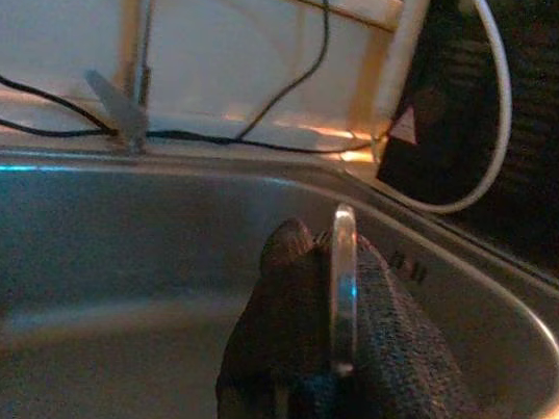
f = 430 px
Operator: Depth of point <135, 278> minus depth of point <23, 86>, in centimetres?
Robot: The offset in depth of point <135, 278> relative to point <23, 86> is 7.7 centimetres.
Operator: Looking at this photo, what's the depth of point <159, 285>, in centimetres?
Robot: The distance from the camera to point <159, 285> is 46.2 centimetres.
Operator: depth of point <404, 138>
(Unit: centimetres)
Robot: Point <404, 138> lies at roughly 51.3 centimetres from the camera.
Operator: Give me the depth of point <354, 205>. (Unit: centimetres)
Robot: The camera's distance to point <354, 205> comes out to 47.6 centimetres.
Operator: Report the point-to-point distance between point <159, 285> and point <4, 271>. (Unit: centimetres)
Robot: Point <159, 285> and point <4, 271> sit about 14.6 centimetres from each other.
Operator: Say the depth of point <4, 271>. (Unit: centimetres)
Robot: The range from the camera to point <4, 271> is 37.1 centimetres.
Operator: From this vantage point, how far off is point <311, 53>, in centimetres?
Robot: The range from the camera to point <311, 53> is 56.4 centimetres.
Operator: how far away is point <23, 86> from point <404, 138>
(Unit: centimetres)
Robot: The estimated distance from point <23, 86> to point <404, 138> is 40.4 centimetres.
